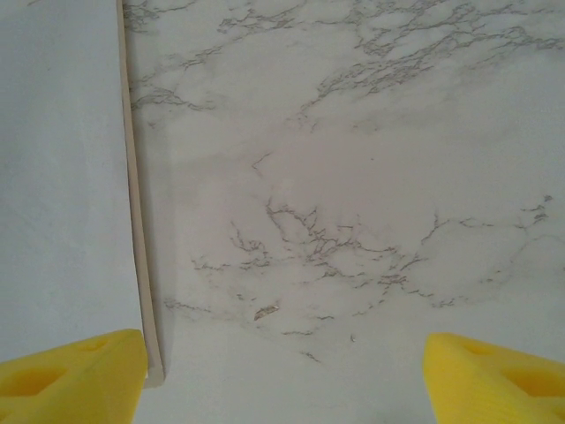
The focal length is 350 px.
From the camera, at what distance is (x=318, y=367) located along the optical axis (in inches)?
7.09

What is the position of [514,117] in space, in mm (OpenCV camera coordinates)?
(124, -52, 184)

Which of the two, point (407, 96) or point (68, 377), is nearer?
point (68, 377)

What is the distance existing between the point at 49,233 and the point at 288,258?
16.5cm

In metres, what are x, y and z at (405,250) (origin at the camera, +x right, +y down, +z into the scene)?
(0.065, 0.019, 0.183)

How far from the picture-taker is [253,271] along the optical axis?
0.650 ft

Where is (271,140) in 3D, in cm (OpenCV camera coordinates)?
(-0.7, -4.5, 21.3)

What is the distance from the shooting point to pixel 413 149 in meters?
0.19

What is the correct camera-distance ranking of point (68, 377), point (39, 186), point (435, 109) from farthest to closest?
point (39, 186) > point (435, 109) > point (68, 377)

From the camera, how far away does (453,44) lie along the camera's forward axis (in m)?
0.20

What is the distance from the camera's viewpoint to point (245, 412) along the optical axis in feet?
0.60

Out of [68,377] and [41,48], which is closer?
[68,377]

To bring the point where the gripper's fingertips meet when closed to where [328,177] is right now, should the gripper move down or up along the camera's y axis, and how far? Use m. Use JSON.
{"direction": "up", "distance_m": 0.058}

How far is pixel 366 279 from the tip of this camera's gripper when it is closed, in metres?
0.10

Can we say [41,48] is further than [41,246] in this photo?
Yes

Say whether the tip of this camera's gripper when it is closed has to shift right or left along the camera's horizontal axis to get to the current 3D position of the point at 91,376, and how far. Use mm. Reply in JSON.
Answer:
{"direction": "left", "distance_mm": 39}

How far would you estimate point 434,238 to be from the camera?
18.1cm

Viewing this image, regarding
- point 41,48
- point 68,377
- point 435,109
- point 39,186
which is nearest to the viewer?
point 68,377

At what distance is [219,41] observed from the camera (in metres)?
0.24

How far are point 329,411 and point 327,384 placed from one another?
1.3 cm

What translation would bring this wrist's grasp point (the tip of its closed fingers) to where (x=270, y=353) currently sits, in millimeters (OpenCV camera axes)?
(-7, 39, 94)

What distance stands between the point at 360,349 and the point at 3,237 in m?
0.25

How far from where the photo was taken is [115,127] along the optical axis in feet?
0.79

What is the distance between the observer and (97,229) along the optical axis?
226mm

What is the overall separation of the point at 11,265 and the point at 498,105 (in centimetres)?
31.9

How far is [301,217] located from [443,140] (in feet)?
0.29

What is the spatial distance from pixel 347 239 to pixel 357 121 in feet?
0.23
